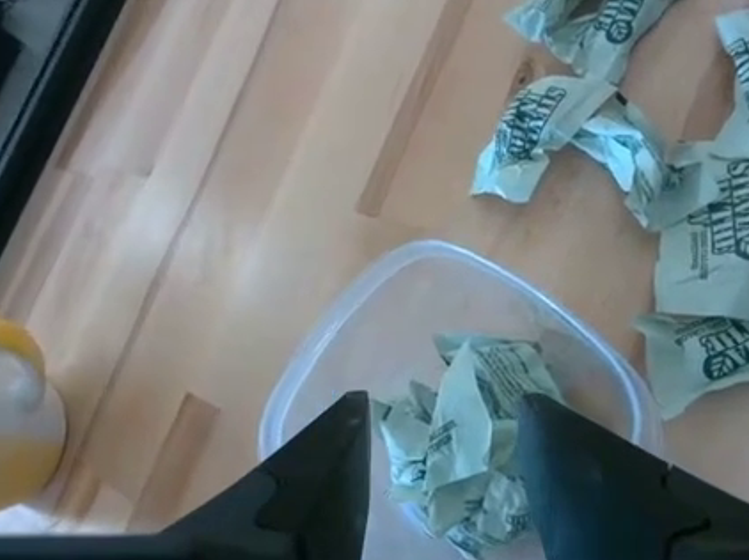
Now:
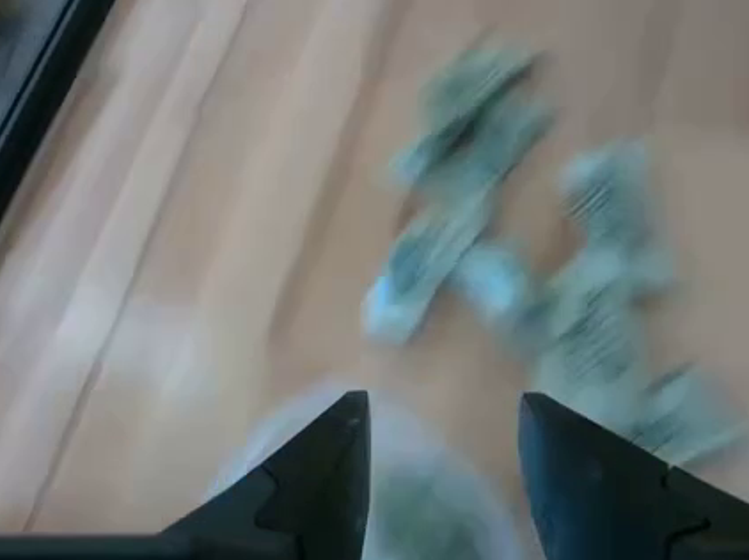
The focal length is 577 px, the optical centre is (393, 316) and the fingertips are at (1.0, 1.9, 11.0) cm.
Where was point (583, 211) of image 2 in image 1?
[732, 78]
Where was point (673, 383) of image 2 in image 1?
out of view
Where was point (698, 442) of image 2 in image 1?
out of view
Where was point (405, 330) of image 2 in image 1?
[518, 195]
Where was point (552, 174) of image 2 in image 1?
[698, 36]
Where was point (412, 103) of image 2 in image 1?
out of view
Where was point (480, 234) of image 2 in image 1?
[608, 100]
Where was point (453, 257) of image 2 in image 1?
[576, 123]
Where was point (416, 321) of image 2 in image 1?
[530, 187]
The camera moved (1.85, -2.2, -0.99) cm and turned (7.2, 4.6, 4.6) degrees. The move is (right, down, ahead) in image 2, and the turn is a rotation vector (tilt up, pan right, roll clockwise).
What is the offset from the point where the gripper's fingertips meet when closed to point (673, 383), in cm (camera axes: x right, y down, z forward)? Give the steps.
Match in image 1: out of view, so can't triangulate
Estimated depth ≈ 17.0 cm
Right of the camera = (x − centre x) × depth ÷ focal length = (673 − 393) × 17.0 ÷ 577 = 8.2 cm
Down from the camera = (y − centre y) × depth ÷ focal length = (383 − 316) × 17.0 ÷ 577 = 2.0 cm
Offset = (right, down, depth) − fingertips = (8.2, 2.0, 17.0) − (1.0, 1.9, 11.0) = (7.2, 0.1, 6.0) cm
Between the fingers? no
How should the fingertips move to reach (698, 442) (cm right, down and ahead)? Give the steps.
Match in image 1: out of view, so can't triangulate
Estimated depth ≈ 16.3 cm
Right of the camera = (x − centre x) × depth ÷ focal length = (698 − 393) × 16.3 ÷ 577 = 8.6 cm
Down from the camera = (y − centre y) × depth ÷ focal length = (442 − 316) × 16.3 ÷ 577 = 3.6 cm
Offset = (right, down, depth) − fingertips = (8.6, 3.6, 16.3) − (1.0, 1.9, 11.0) = (7.6, 1.7, 5.3) cm
Between the fingers? no
